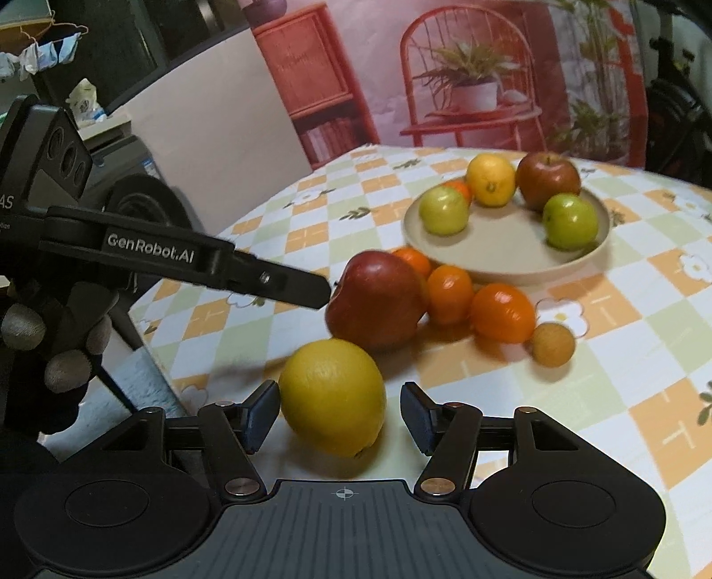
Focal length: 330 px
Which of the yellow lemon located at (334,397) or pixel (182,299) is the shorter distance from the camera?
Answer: Looking at the yellow lemon located at (334,397) and pixel (182,299), what sits nearer the lens is the yellow lemon located at (334,397).
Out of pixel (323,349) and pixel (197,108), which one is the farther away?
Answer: Between pixel (323,349) and pixel (197,108), the more distant from the lens is pixel (197,108).
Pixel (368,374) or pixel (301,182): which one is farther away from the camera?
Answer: Comparing pixel (368,374) with pixel (301,182), the object at greater depth is pixel (301,182).
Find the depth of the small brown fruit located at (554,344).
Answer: The distance from the camera to the small brown fruit located at (554,344) is 15.4 centimetres.
